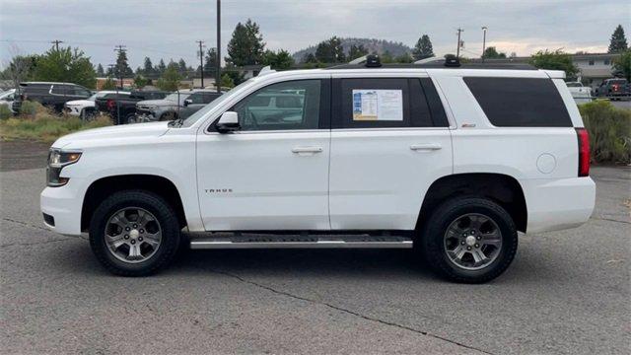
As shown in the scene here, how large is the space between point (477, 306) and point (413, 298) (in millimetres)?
536

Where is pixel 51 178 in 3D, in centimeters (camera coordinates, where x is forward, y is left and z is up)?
(570, 246, -1)

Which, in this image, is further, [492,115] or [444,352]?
[492,115]

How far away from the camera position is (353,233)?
582 cm

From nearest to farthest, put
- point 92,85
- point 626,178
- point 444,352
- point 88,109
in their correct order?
point 444,352
point 626,178
point 88,109
point 92,85

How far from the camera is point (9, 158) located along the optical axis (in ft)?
50.3

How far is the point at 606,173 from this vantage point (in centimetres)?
1355

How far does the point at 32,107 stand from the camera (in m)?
25.5

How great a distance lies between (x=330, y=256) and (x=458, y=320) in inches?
83.8

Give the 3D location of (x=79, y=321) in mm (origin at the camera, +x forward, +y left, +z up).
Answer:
(4605, 1783, -1091)

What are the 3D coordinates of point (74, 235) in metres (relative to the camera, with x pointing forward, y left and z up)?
(5.68, 2.24, -0.54)

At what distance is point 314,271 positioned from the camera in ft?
19.8

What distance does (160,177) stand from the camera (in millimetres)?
5570

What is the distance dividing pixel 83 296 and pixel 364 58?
145 inches

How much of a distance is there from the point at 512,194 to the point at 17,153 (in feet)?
48.1

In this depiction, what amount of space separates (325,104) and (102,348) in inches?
112

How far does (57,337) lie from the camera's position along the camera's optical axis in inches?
170

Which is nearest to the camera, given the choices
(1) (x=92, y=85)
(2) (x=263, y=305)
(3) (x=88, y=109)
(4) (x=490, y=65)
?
(2) (x=263, y=305)

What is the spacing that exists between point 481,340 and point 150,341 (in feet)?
7.71

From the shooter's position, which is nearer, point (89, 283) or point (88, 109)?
point (89, 283)

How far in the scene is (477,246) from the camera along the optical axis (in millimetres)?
5734

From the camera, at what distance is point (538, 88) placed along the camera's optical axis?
5.77 meters
